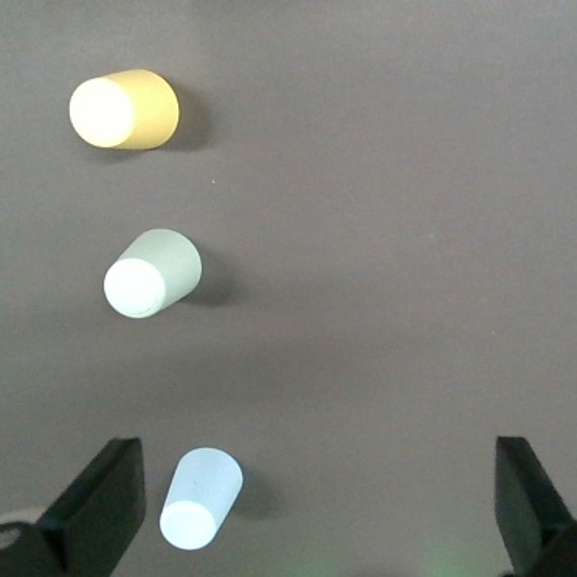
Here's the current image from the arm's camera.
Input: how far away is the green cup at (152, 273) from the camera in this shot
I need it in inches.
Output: Around 20.8 inches.
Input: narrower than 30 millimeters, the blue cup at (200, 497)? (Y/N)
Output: N.
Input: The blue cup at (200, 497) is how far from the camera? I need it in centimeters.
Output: Around 60.3 centimeters.
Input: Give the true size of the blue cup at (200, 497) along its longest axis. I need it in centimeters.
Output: Around 10.6 centimeters.
